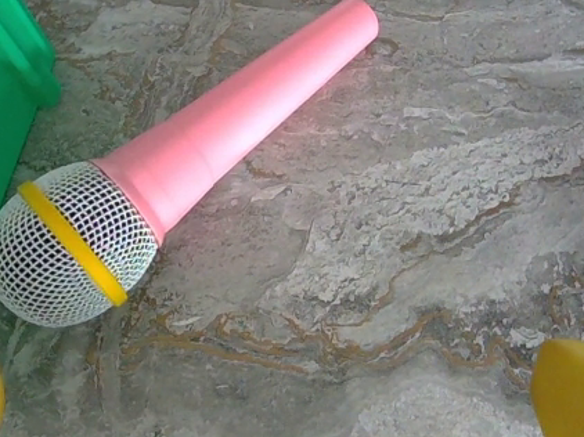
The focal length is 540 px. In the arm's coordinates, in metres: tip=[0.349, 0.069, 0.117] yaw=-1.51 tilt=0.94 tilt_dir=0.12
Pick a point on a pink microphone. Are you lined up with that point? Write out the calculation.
Pink microphone: pixel (191, 159)
Going straight down, the gripper lands at: (294, 412)
Offset right in the image ≈ -0.029 m
Offset up in the image ≈ 0.078 m
Image right, in the arm's axes = (cos(yaw), sin(yaw)) = (cos(-1.51), sin(-1.51)) = (0.061, -0.998)
Image up, in the arm's axes = (-sin(yaw), cos(yaw)) = (0.998, 0.061)
Move = offset right × image right + offset up × image up = -0.029 × (0.061, -0.998) + 0.078 × (0.998, 0.061) = (0.076, 0.034) m
Target = tip + move = (0.349, 0.069) + (0.076, 0.034) = (0.425, 0.103) m
Distance to move = √(0.076² + 0.034²) = 0.083 m
Lined up (within 0.02 m)? 0.083 ≥ 0.02, so no
